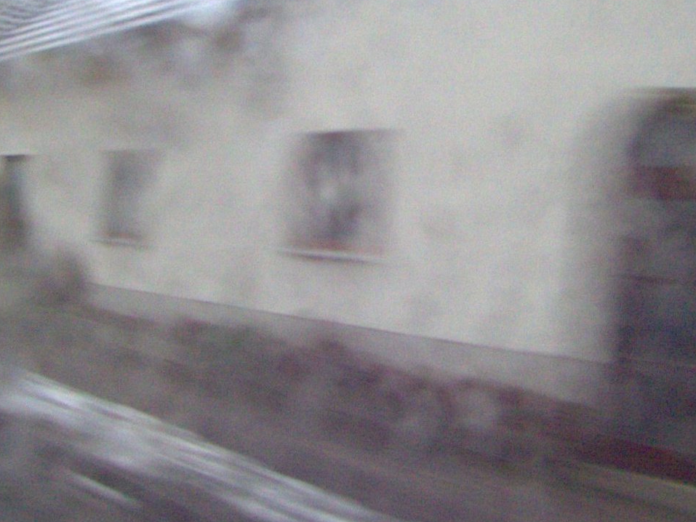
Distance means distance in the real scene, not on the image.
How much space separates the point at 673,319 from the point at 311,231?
3295 mm

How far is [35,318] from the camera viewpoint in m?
9.00

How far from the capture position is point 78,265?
30.4ft

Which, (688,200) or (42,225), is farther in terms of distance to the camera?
(42,225)

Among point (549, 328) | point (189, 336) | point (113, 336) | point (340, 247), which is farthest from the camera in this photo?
point (113, 336)

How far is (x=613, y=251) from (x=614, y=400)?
3.34ft

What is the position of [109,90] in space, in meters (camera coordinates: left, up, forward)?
(3.05, 2.10, 9.12)

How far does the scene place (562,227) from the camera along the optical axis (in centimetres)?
523

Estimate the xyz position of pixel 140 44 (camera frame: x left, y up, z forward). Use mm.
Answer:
(2420, 2428, 8298)

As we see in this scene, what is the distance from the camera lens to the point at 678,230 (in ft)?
16.1

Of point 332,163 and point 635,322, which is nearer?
point 635,322

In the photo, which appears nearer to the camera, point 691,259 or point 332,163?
point 691,259

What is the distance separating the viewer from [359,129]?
6.41 meters

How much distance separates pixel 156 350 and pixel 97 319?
1411 millimetres

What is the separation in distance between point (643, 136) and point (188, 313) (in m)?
4.91

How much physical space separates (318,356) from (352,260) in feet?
2.85

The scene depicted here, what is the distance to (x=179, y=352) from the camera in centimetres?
740

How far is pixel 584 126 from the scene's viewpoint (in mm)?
5157

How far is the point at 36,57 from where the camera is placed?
965 cm

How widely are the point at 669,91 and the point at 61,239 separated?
777cm

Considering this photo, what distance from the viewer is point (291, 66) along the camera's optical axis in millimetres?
6987

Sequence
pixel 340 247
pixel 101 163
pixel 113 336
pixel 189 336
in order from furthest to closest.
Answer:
1. pixel 101 163
2. pixel 113 336
3. pixel 189 336
4. pixel 340 247

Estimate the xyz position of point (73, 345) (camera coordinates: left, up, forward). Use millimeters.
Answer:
(3023, -896, 7911)
